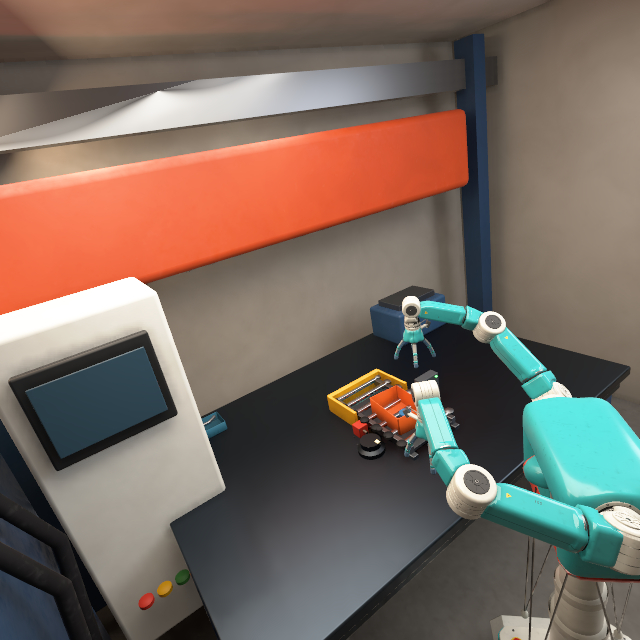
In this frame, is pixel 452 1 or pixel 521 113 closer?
pixel 452 1

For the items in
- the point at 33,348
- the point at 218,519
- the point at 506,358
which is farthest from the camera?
the point at 218,519

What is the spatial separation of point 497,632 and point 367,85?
2780mm

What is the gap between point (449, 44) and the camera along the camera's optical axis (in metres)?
3.120

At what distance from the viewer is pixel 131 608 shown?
159.5cm

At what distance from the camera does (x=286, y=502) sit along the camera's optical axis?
1595 millimetres

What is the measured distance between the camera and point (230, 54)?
7.405 feet

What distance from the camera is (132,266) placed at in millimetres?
1749

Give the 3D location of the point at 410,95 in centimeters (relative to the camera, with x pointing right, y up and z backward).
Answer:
(56.4, 140.0, -253.8)

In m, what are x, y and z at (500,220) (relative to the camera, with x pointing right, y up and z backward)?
(1.473, 0.812, -3.323)

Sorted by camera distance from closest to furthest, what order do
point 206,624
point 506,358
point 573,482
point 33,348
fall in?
point 573,482 < point 33,348 < point 506,358 < point 206,624

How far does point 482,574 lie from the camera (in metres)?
2.043

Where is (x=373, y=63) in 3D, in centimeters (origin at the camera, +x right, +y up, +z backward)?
(36.5, 175.2, -278.0)

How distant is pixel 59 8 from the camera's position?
4.517 feet

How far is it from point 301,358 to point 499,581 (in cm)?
172.7

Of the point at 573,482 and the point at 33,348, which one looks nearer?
the point at 573,482

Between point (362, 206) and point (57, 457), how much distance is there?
187.6 centimetres

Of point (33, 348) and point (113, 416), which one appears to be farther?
point (113, 416)

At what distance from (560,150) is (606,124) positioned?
0.974 feet

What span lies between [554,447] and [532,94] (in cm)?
268.5

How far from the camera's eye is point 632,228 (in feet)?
8.518

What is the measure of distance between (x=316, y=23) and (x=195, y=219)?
3.944 feet

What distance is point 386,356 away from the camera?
2.533m
